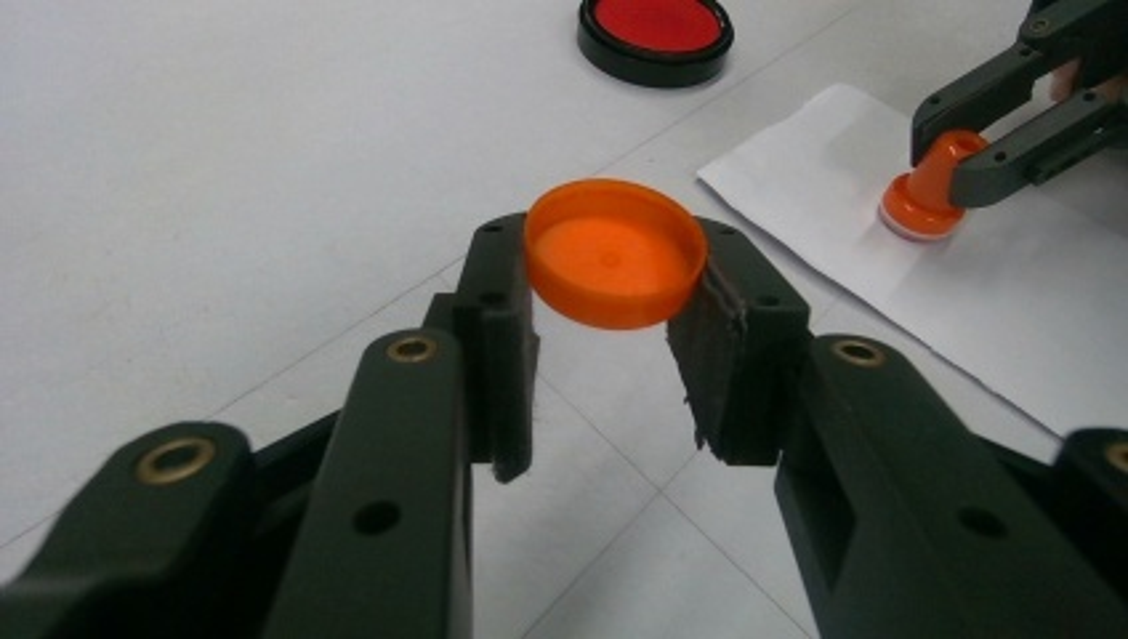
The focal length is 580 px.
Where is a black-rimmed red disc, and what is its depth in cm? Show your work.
Location: (655, 41)
Edge pixels: (581, 43), (730, 43)
Span in pixels = 730 - 581 = 149 px
Actual span ≈ 6.4 cm
Depth = focal length · actual span / span in pixels = 580 · 6.4 / 149 = 24.9 cm
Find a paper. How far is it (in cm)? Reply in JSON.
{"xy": [1009, 294], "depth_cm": 19.7}
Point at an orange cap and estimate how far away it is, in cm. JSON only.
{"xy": [594, 211], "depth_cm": 10.9}
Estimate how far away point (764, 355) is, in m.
0.084
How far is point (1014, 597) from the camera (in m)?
0.046
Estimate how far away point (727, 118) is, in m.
0.240
